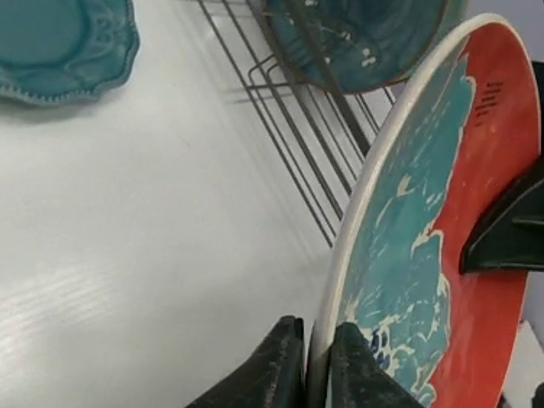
How far is the surface at <184, 308> from me, looking through this camera? Report lengths in centimeters. A rough figure will do. Say it as you would aloud. -> forty centimetres
What is the direct line distance between the surface at <485, 38> and the surface at <26, 340>? Report lengths in centimeters. A rough figure will do. Say it as you would aloud. -> twenty-eight centimetres
the surface at <508, 275> further from lens than the surface at <26, 340> -> no
